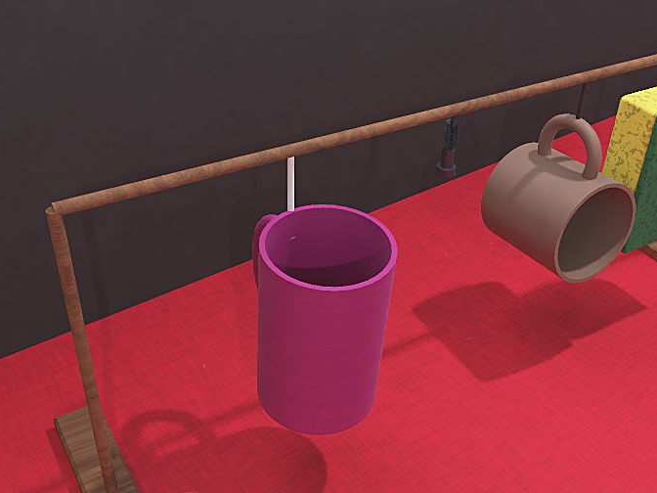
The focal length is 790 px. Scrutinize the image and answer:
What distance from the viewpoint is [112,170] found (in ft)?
1.900

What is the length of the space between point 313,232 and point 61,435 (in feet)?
0.735

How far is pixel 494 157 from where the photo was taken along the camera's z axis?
33.81 inches

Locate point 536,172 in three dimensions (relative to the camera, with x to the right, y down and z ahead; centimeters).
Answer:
(14.7, -5.2, 55.7)

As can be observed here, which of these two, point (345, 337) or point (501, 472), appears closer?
point (345, 337)

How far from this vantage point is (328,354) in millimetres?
421

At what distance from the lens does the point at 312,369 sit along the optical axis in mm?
428

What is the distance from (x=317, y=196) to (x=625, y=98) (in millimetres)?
284

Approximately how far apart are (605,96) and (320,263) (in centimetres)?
60.2

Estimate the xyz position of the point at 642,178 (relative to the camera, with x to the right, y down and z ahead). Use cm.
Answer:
(22.0, -4.8, 55.0)

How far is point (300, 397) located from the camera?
44.4 centimetres

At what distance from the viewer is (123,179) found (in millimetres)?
588

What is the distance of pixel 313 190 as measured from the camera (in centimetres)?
71.4

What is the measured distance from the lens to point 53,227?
14.63 inches

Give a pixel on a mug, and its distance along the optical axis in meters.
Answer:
(549,198), 0.539 meters

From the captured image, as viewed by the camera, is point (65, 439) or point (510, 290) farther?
point (510, 290)

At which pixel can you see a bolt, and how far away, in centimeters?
(448, 152), 48.6 centimeters

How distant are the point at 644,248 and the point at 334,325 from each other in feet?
1.422
